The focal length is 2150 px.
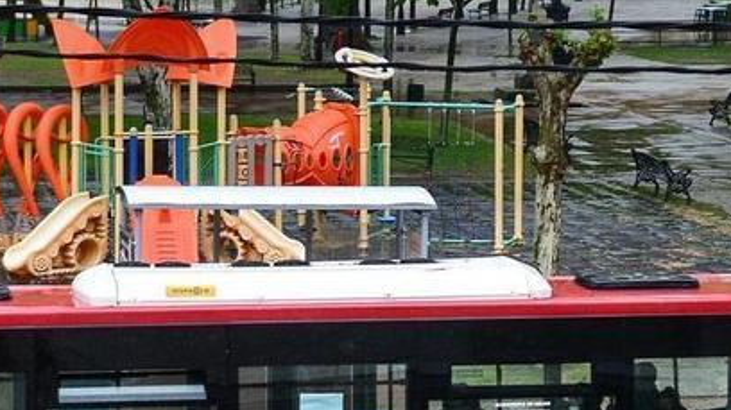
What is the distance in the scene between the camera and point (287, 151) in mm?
33609

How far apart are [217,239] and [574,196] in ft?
44.8

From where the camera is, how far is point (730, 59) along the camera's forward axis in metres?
63.4

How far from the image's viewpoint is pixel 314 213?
35.7 meters

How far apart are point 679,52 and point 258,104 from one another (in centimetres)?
2064

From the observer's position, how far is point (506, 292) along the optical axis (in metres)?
16.1

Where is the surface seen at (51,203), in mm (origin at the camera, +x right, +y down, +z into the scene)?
(-5903, -37, 40150)

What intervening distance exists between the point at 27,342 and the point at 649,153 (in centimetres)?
3320

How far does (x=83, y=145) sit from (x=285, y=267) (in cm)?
1616

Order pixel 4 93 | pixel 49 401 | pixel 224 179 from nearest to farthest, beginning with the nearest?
pixel 49 401 → pixel 224 179 → pixel 4 93

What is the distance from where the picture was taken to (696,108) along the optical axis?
56.5 meters

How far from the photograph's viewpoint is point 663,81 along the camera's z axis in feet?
208

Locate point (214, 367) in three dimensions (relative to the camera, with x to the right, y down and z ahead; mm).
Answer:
(-1100, 1184, 15529)

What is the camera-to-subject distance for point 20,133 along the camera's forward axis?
33.7 m

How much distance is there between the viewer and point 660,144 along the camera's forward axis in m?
49.3

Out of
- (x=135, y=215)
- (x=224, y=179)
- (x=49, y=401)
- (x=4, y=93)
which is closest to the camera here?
(x=49, y=401)

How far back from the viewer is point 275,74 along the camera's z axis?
61.5m

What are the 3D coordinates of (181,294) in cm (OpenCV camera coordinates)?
(-134, 65, 1566)

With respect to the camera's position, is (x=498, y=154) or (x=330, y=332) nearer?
(x=330, y=332)

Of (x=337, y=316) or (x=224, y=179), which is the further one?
(x=224, y=179)

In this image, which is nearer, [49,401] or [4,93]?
[49,401]

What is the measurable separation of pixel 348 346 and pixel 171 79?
18858mm

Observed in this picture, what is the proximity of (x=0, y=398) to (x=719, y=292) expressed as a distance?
5.53 metres
